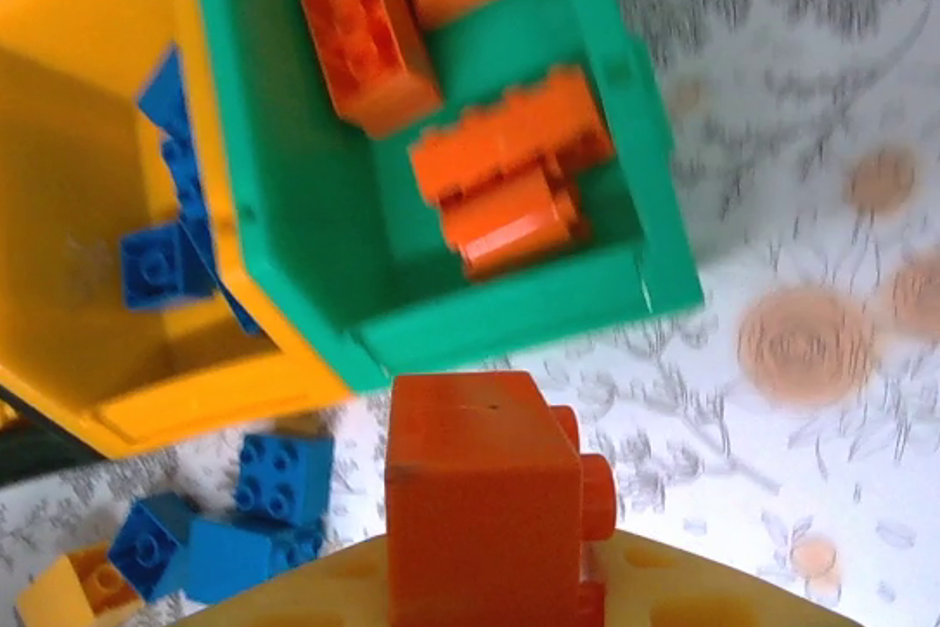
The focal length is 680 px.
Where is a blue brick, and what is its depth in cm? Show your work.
Position in the image: (163, 271)
Endpoints: (153, 226), (172, 304)
Size in the image = √((172 − 153)² + (304 − 226)²) = 80 px
Actual size ≈ 3.4 cm
Distance = focal length × actual size / size in the image = 680 × 3.4 / 80 = 28.9 cm
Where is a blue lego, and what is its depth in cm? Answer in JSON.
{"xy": [148, 553], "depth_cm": 28.3}
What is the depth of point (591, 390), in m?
0.24
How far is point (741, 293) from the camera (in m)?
0.22
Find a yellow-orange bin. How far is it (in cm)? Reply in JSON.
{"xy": [52, 59], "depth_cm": 27.8}
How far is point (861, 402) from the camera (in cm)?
20.6
